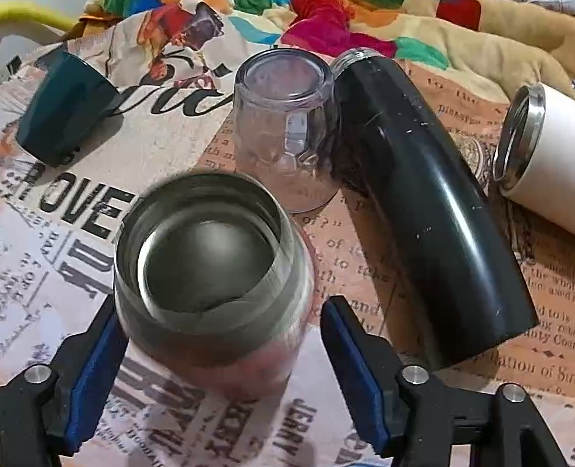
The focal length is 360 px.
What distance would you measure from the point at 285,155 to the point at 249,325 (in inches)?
5.23

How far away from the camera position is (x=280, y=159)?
203 millimetres

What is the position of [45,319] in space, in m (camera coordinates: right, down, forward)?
(-0.162, 0.062, 0.204)

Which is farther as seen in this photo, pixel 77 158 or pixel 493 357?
pixel 77 158

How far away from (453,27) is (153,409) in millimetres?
642

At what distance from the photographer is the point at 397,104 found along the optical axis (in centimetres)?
19.9

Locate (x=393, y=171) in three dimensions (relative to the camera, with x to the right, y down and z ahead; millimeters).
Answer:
(59, -33, 192)

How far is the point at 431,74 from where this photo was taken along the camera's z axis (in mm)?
405

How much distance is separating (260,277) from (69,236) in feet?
0.704

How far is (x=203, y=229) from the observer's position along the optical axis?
0.307ft

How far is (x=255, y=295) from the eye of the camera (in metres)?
0.084

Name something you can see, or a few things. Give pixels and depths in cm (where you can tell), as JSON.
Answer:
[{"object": "black flask", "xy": [433, 206], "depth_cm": 17.0}, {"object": "dark green cup", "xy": [67, 115], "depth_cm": 24.2}, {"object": "clear glass mug", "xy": [286, 130]}]

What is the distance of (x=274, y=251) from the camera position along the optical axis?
91mm

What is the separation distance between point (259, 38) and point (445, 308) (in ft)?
1.553

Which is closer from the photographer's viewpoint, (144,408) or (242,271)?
(242,271)

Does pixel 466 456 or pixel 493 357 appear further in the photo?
pixel 493 357

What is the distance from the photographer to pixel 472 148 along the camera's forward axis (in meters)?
0.260

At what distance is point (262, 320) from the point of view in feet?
0.283
